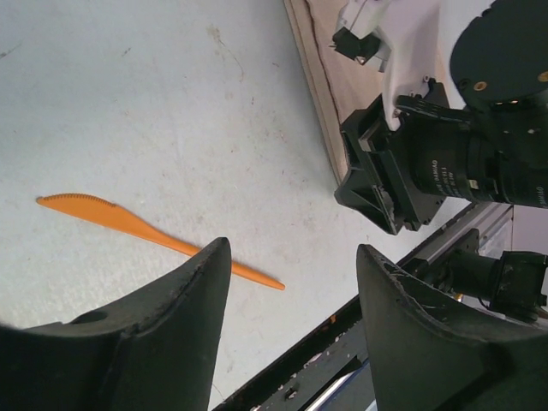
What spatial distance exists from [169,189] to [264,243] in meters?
0.093

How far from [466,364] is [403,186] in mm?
196

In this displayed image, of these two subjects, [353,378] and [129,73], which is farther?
[353,378]

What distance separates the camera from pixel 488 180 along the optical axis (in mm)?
199

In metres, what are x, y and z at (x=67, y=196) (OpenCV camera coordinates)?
(-0.111, -0.005, 0.205)

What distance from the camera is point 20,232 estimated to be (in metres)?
0.193

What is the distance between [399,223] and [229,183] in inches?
5.15

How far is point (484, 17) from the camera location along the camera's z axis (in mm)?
144

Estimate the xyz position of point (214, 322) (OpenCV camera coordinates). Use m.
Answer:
(-0.019, 0.038, 0.121)

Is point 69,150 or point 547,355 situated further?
point 69,150

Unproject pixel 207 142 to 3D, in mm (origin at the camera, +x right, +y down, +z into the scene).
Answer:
(-45, -44, 258)

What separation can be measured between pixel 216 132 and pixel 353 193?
4.92 inches

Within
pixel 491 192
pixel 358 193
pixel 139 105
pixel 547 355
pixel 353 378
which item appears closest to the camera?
pixel 547 355

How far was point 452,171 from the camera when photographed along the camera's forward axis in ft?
0.700

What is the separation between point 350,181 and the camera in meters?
0.300

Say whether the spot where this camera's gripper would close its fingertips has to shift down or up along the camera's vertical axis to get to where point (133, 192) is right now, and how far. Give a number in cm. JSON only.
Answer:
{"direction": "up", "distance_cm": 2.6}

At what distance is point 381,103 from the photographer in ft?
0.763

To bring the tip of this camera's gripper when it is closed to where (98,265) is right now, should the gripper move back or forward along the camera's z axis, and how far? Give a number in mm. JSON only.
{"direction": "forward", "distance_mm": 71}

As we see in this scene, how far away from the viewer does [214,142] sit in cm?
26.1

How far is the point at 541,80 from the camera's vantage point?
0.120m

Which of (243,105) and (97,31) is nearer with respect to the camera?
(97,31)

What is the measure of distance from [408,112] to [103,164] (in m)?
0.184

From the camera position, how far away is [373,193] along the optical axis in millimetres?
288

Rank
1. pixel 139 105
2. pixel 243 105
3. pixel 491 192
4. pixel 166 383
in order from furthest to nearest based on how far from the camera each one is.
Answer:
pixel 243 105 → pixel 139 105 → pixel 491 192 → pixel 166 383

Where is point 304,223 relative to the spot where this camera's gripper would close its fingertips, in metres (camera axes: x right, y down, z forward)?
(0.020, -0.002, 0.182)

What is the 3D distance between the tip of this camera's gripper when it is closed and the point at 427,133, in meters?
0.132

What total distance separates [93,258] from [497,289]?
0.479 m
